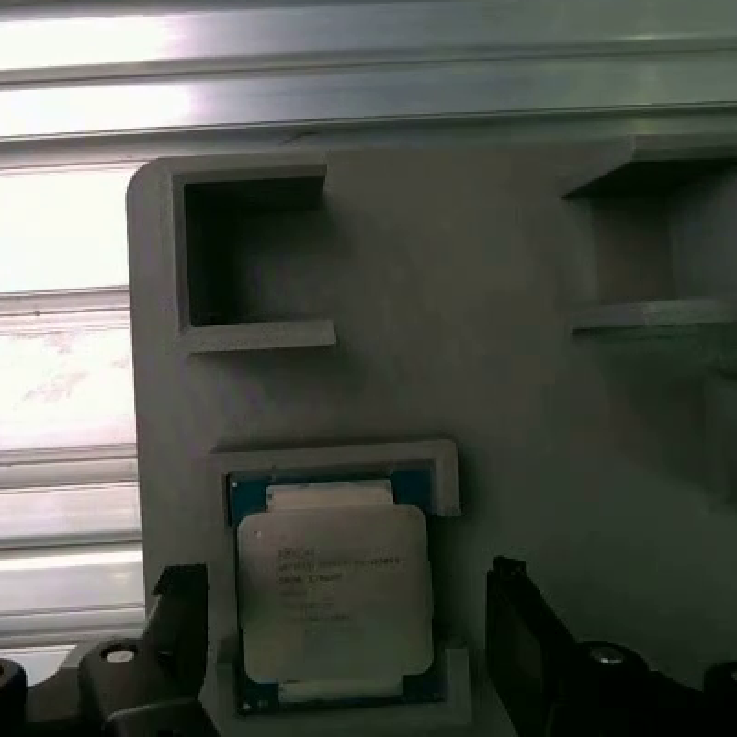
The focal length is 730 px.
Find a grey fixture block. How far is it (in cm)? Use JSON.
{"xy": [686, 221], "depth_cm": 17.3}
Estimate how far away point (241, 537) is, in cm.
16.2
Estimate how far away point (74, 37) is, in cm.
18.8
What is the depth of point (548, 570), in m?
0.179
